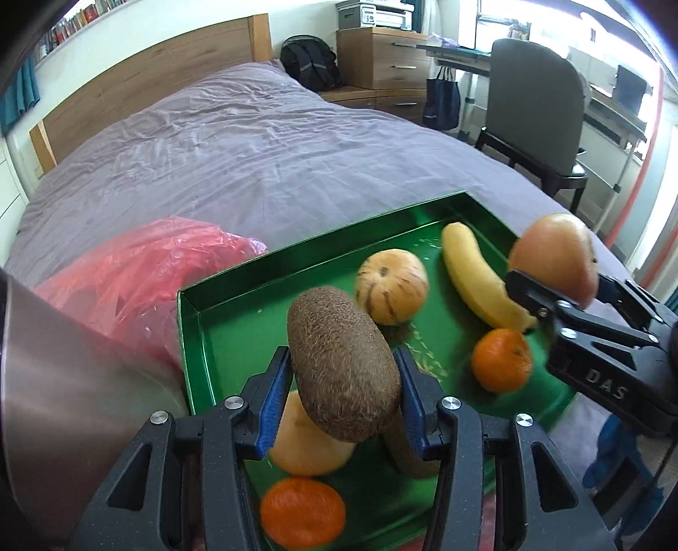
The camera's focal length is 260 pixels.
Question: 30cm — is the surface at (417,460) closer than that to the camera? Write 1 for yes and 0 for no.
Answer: 1

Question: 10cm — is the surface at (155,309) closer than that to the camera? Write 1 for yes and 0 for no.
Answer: 0

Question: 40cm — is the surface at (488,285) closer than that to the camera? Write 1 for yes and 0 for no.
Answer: 1

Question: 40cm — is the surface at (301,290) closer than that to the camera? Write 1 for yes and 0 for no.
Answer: 1

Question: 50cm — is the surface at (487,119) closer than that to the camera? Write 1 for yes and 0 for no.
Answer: 0

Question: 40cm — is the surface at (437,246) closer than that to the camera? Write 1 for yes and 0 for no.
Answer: 1

